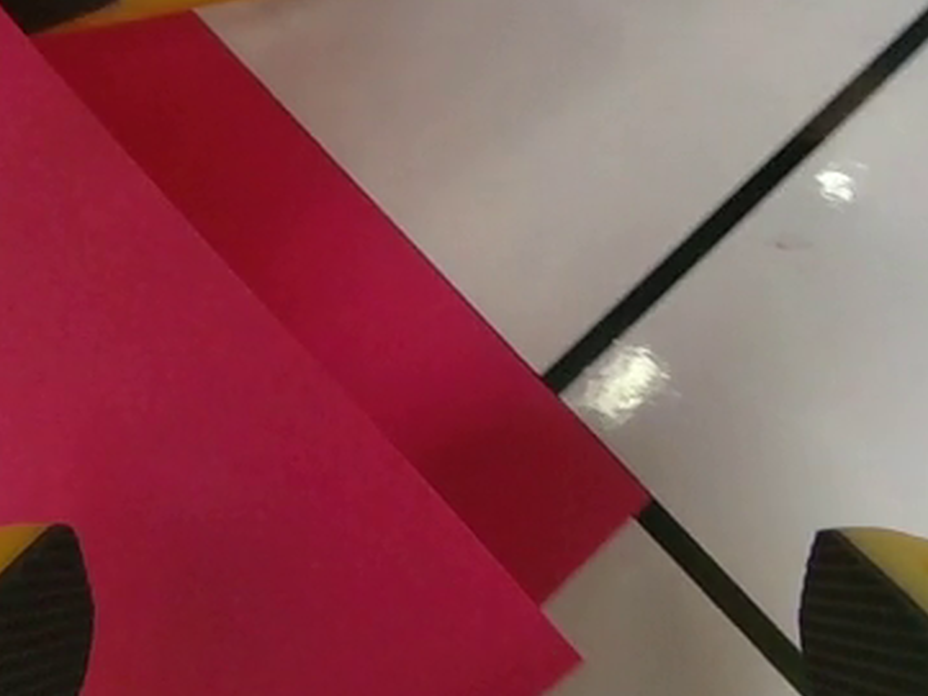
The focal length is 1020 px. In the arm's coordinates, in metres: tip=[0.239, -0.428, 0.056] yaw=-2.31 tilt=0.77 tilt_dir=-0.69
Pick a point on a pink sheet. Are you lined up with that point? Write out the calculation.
Pink sheet: at (505, 453)
Where the gripper would land if lowered straight down: (458, 556)
Error right in the picture ~ 0.007 m
Error up in the picture ~ 0.015 m
Picture right, in the arm's axes = (cos(yaw), sin(yaw)) = (cos(-2.31), sin(-2.31)) = (-0.674, -0.739)
Picture up, in the arm's axes = (-sin(yaw), cos(yaw)) = (0.739, -0.674)
Move = error right * picture right + error up * picture up = 0.007 * (-0.674, -0.739) + 0.015 * (0.739, -0.674) = (0.006, -0.015) m
Target = tip + move = (0.239, -0.428) + (0.006, -0.015) = (0.245, -0.443) m
Distance to move = sqrt(0.006**2 + (-0.015)**2) = 0.016 m
Lined up (within 0.02 m)? 0.016 < 0.02, so yes
